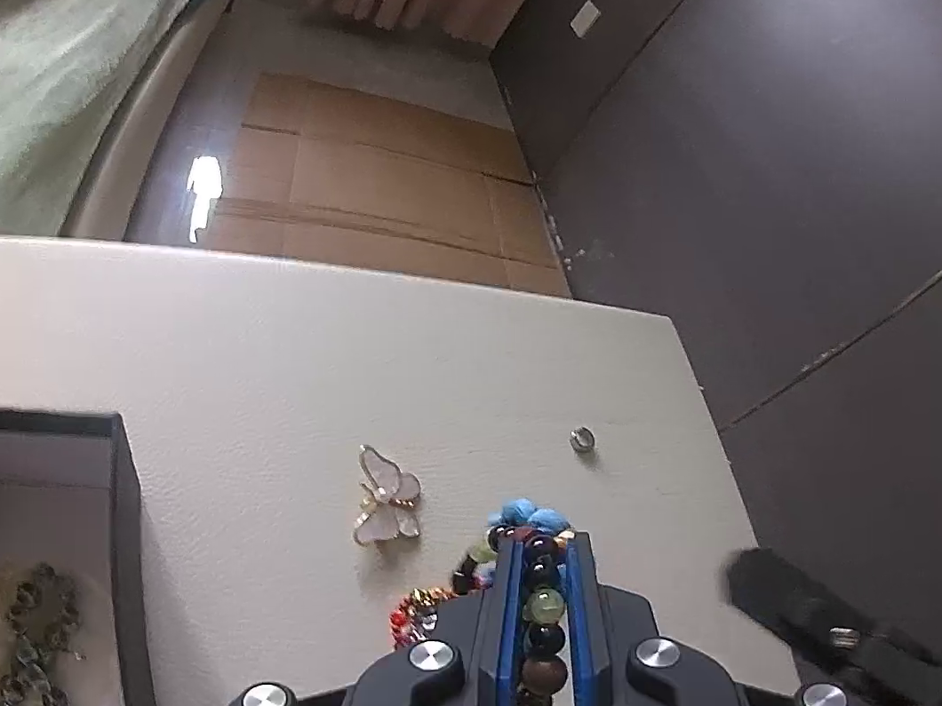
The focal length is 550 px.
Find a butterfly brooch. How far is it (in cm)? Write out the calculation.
Position in the image: (386, 506)
Opposite edges: (363, 495), (421, 499)
Span in the image = √((421 − 363)² + (499 − 495)²) = 58 px
Actual span ≈ 2.5 cm
Distance = focal length × actual span ÷ span in the image = 550 × 2.5 ÷ 58 = 23.7 cm
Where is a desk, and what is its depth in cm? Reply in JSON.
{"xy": [260, 369], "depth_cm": 21.5}
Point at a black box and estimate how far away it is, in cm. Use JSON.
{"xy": [123, 511], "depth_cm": 12.4}
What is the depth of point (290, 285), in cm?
24.3
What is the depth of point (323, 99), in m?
1.016
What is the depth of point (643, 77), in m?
0.921
